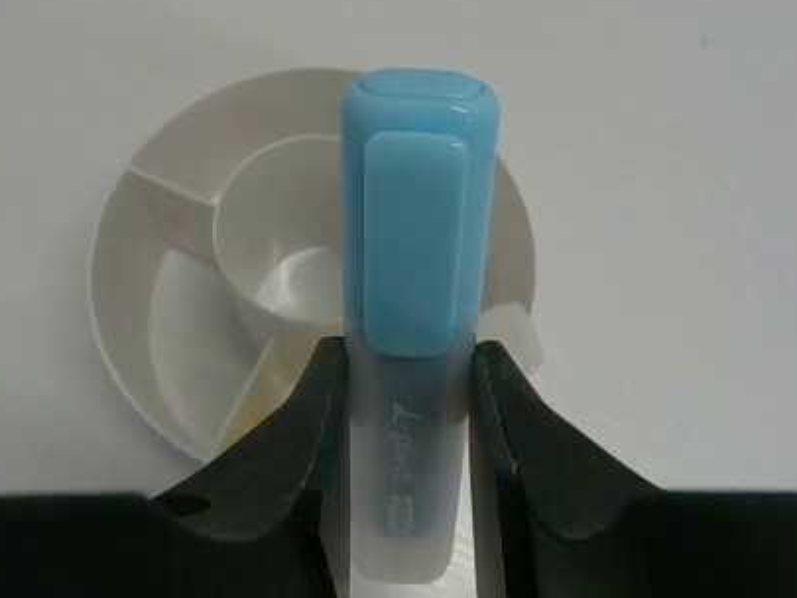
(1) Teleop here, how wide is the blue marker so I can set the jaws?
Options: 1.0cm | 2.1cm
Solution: 2.1cm
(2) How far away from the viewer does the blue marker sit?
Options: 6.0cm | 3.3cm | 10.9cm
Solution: 10.9cm
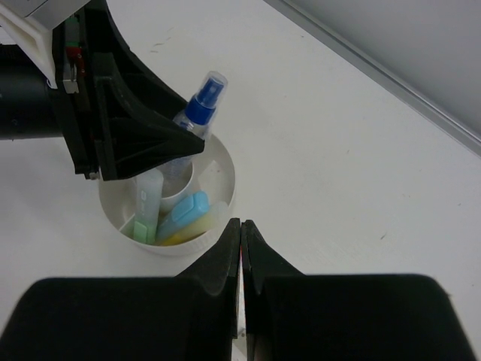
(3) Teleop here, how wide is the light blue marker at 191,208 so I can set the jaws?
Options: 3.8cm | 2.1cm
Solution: 2.1cm
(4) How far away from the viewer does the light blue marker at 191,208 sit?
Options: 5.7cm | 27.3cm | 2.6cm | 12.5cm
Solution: 27.3cm
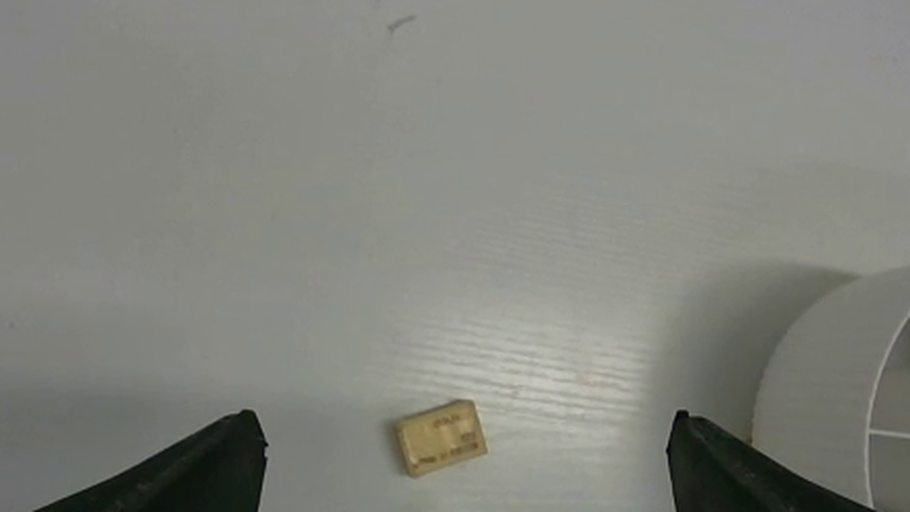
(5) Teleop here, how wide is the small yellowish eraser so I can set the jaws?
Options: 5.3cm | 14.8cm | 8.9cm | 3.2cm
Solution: 3.2cm
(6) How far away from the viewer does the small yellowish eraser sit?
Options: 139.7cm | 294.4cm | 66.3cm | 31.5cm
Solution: 31.5cm
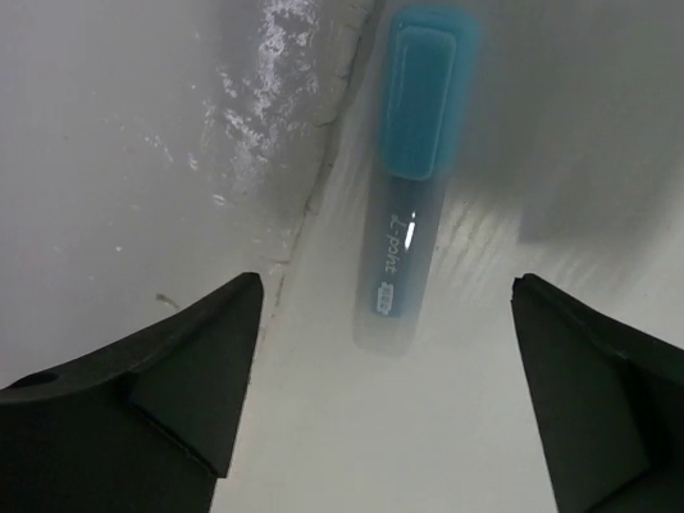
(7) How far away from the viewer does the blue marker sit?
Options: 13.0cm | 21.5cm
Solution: 13.0cm
